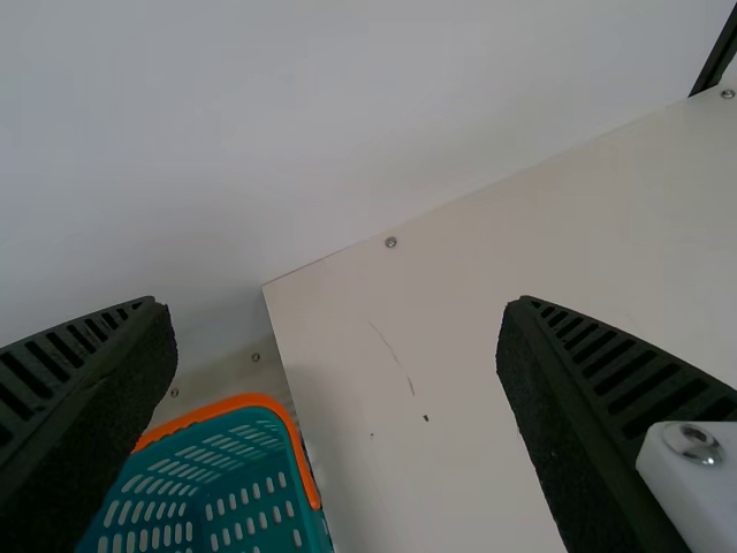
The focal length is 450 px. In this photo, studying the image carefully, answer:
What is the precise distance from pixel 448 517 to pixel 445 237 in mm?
290

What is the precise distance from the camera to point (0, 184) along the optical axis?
331mm

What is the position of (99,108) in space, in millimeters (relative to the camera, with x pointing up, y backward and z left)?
(112, -309, 187)

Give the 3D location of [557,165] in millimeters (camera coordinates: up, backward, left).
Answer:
(125, -536, -227)

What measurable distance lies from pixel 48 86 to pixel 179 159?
98 millimetres

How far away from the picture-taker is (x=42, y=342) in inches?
3.43

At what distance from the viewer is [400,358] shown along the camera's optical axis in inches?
18.87

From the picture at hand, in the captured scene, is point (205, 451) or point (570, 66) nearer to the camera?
point (570, 66)

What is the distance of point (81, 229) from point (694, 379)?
0.44 meters

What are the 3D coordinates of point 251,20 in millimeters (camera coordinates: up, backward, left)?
(166, -296, 78)

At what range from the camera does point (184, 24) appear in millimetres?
284

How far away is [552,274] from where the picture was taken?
1.581 ft

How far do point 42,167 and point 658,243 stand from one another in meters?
0.57

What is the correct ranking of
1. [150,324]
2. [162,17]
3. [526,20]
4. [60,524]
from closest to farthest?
[60,524] < [150,324] < [162,17] < [526,20]

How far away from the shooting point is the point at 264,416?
18.23 inches

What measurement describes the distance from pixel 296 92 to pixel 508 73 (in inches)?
7.84

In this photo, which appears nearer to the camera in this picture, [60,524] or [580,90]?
[60,524]

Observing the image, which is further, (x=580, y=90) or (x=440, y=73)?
(x=580, y=90)

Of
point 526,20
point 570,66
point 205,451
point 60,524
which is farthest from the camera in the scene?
point 205,451

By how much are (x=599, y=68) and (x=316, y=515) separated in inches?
19.84

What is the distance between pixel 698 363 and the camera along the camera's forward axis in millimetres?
417

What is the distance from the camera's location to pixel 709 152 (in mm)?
501

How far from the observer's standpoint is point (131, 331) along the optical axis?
0.10 metres
